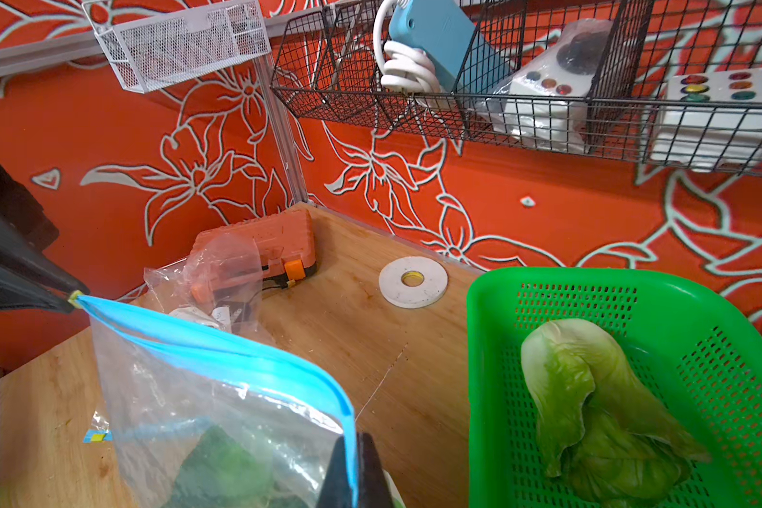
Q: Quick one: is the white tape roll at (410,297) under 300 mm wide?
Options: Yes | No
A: Yes
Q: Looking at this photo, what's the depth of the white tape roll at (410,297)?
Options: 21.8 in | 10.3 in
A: 21.8 in
